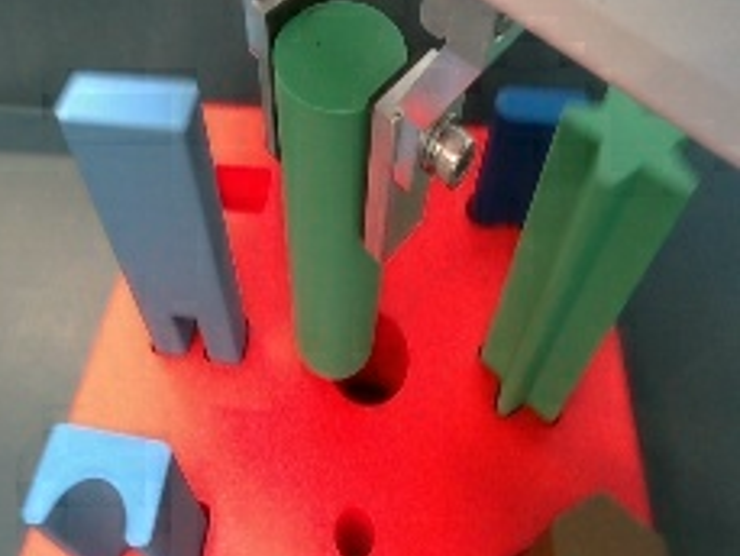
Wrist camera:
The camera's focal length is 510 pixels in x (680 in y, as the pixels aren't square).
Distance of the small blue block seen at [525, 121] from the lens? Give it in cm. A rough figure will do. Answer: 21 cm.
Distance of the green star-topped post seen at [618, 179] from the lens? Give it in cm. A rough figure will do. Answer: 13 cm.
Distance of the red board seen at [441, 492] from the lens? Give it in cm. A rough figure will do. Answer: 19 cm.
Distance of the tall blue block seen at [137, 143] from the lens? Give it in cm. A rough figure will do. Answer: 15 cm.
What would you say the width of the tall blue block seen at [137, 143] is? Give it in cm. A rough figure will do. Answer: 4 cm.
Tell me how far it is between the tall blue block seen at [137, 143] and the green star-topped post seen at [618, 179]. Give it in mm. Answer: 130 mm.
